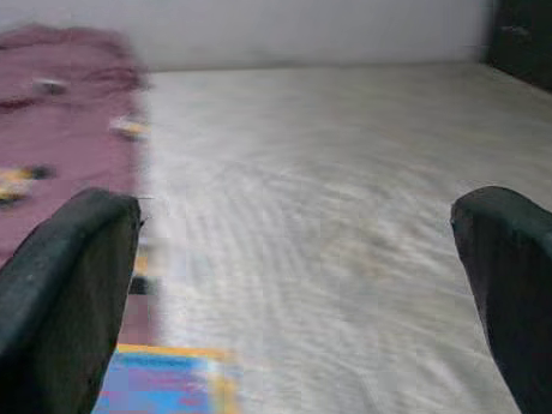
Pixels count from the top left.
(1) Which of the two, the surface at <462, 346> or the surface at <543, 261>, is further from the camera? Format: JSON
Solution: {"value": "surface at <462, 346>"}
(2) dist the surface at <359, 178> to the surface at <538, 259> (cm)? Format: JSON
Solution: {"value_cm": 88.8}
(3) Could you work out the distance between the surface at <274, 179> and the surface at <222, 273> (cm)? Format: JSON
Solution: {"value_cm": 27.8}
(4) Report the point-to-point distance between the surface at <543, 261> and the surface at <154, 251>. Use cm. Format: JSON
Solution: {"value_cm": 69.2}
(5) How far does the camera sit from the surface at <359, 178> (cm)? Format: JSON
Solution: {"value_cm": 95.3}
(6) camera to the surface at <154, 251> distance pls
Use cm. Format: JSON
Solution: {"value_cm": 72.7}
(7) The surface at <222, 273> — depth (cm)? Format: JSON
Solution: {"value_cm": 70.2}
